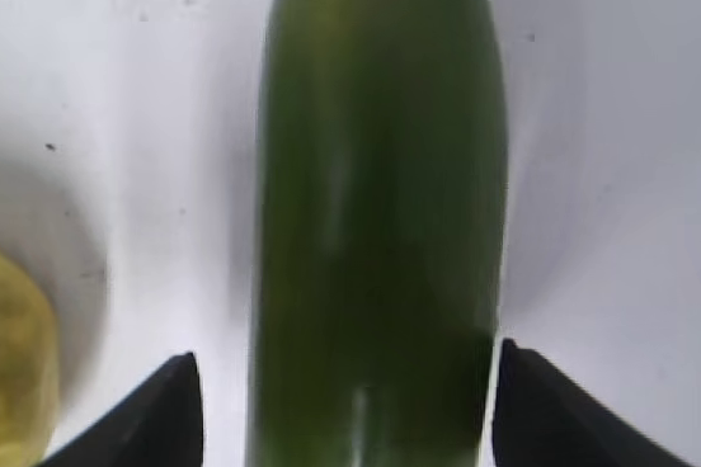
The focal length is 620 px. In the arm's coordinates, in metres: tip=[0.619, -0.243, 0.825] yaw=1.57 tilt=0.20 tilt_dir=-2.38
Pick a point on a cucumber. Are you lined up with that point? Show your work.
Cucumber: at (377, 287)
Spot straight below the gripper: (348, 393)
Offset right in the picture ~ 0.006 m
Offset up in the picture ~ 0.025 m
Picture right, in the arm's axes = (cos(yaw), sin(yaw)) = (cos(1.57), sin(1.57)) = (0.001, 1.000)
Picture up, in the arm's axes = (-sin(yaw), cos(yaw)) = (-1.000, 0.001)
Move = offset right * picture right + offset up * picture up = 0.006 * (0.001, 1.000) + 0.025 * (-1.000, 0.001) = (-0.025, 0.006) m
Goal = tip + move = (0.619, -0.243) + (-0.025, 0.006) = (0.594, -0.237) m
Distance to move = sqrt((-0.025)**2 + 0.006**2) = 0.026 m
Lined up (within 0.02 m)? 0.026 >= 0.02, so no
